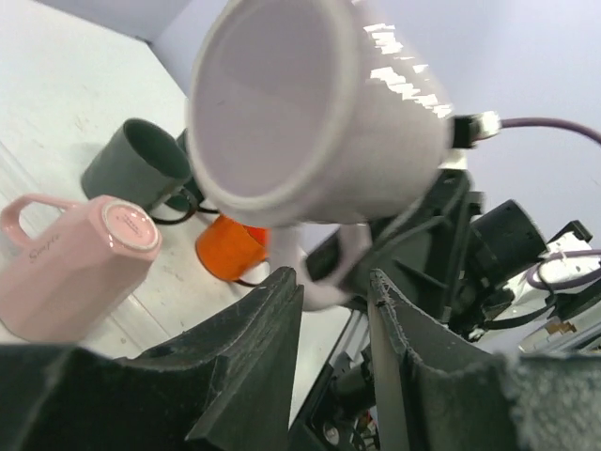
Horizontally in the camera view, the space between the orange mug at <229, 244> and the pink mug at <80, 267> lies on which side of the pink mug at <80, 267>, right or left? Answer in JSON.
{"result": "right"}
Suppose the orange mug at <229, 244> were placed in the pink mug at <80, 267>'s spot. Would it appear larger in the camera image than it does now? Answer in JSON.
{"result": "yes"}
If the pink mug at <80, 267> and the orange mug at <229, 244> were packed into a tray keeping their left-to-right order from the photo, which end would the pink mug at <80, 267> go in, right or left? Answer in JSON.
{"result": "left"}
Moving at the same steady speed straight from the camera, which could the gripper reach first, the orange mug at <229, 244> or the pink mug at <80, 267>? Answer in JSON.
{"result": "the pink mug"}
